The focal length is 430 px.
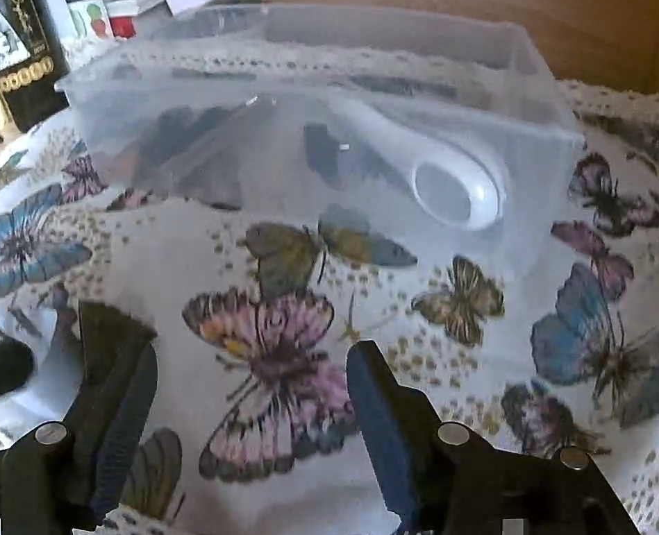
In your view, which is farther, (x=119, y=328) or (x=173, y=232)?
(x=173, y=232)

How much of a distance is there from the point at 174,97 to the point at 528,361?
0.187 metres

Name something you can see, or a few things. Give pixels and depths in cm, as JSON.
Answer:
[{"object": "box", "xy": [330, 120], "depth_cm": 16.3}]

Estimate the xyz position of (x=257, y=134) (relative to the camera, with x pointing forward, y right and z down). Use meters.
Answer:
(0.179, -0.030, -0.058)

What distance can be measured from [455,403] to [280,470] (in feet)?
0.214

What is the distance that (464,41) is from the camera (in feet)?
0.848

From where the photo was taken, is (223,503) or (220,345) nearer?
(223,503)

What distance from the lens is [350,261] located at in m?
0.190

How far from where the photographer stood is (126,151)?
0.208m

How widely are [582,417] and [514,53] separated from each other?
0.224m

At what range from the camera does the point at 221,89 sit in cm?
16.3

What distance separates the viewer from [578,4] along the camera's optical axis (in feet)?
1.019

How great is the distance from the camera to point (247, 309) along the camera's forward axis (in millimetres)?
174

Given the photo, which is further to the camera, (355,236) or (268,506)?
(355,236)

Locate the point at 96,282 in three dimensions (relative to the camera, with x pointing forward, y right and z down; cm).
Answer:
(18.2, -11.0, 0.8)

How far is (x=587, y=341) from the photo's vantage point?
0.161 metres

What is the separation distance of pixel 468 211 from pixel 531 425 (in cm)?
9.4

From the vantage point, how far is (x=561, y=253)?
195mm
